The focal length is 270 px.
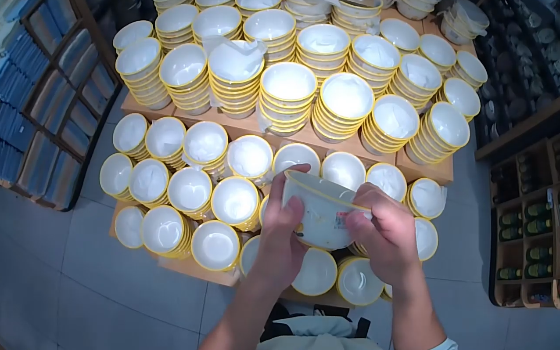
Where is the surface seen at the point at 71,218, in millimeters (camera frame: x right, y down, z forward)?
(-1584, 279, 1545)

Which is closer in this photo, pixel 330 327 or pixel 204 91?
pixel 330 327

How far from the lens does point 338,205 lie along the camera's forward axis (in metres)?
0.251

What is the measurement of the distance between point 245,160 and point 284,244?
1.561 ft

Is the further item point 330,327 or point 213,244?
point 213,244

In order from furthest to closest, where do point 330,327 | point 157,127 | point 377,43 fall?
point 157,127 > point 377,43 > point 330,327

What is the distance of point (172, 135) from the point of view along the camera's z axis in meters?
0.674

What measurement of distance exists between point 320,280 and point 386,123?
0.429m

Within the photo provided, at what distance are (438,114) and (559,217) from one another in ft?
5.150

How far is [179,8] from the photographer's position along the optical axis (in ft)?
1.944

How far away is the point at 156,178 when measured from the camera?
696 mm

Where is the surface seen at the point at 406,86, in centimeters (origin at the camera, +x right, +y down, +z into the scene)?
(28.7, -21.1, 55.3)

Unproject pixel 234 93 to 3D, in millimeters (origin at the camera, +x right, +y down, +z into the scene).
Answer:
(-108, -184, 587)

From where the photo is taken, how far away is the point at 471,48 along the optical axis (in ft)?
2.033

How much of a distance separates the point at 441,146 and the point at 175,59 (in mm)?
649

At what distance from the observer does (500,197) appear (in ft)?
5.596

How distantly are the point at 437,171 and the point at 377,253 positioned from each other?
562 millimetres

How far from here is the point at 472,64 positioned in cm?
56.9

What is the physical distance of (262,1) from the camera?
2.120 feet

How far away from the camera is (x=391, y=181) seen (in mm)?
686

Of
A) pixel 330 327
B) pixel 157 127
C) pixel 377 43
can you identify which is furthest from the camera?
pixel 157 127

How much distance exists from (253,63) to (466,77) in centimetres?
56.8
